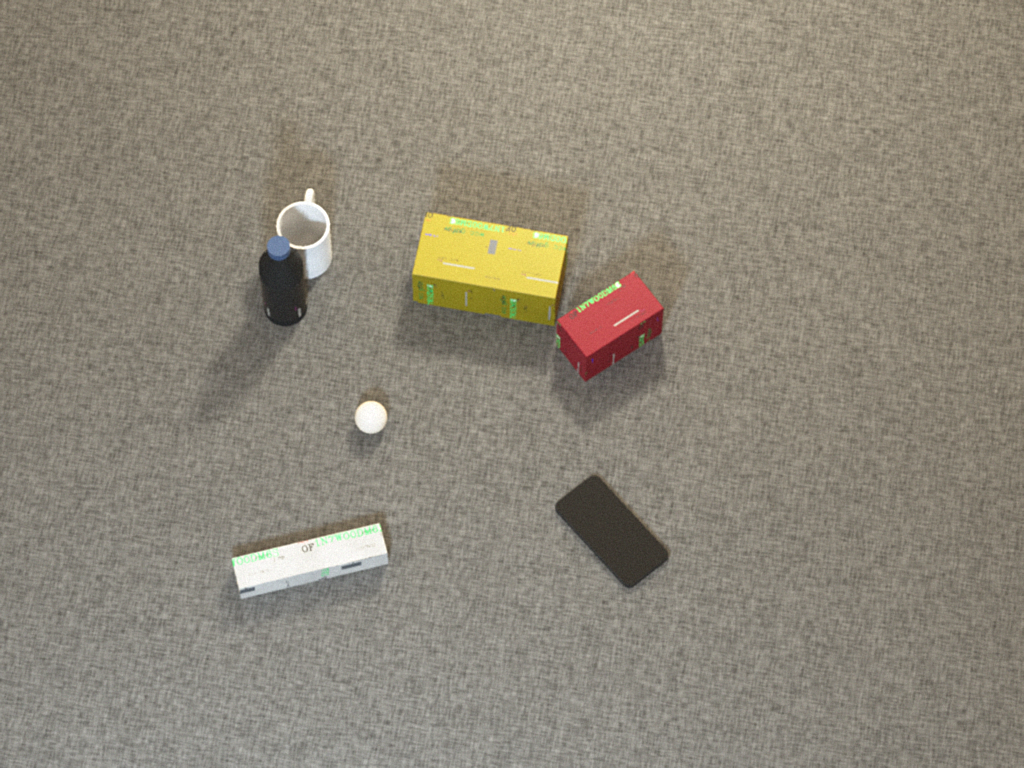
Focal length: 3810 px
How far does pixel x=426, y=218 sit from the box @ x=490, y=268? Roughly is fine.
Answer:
They're about 0.1m apart.
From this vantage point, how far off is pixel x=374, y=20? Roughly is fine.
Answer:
Roughly 5.4m from the viewpoint.
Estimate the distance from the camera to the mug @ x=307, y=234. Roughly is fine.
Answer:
The depth is 5.2m.
